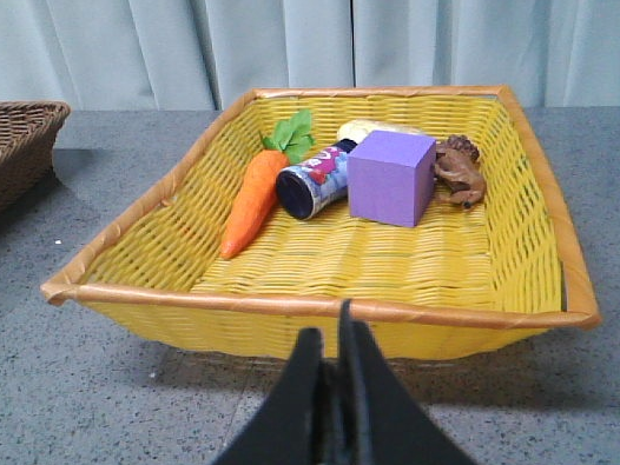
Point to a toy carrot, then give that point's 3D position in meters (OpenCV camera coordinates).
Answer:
(254, 194), at (-0.048, -0.032, 0.498)

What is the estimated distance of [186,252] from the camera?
0.443 metres

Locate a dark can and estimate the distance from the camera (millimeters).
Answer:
(312,181), 490 millimeters

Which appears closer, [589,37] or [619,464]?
[619,464]

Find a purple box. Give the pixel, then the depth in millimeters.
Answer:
(389, 175), 470 millimeters

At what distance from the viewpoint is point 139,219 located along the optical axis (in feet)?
1.360

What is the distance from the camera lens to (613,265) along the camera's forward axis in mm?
438

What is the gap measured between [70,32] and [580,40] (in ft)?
2.124

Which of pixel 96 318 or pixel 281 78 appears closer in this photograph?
pixel 96 318

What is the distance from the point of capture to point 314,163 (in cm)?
50.4

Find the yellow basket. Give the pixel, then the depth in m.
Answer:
[340, 253], 0.460 m

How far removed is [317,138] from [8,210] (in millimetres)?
319

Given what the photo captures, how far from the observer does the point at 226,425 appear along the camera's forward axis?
33.8 centimetres

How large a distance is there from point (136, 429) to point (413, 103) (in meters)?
0.424

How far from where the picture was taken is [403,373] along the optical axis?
360 mm

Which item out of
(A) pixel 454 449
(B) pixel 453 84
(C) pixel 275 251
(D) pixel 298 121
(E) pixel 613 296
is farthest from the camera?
(B) pixel 453 84

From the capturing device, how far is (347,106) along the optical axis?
62.0 centimetres

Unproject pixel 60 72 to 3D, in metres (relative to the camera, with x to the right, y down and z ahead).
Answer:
(-0.348, -0.224, 0.818)

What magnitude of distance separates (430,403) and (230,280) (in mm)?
174

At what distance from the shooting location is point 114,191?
0.605m

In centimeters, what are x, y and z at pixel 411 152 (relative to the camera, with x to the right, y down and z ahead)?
(8.4, -6.6, 47.5)
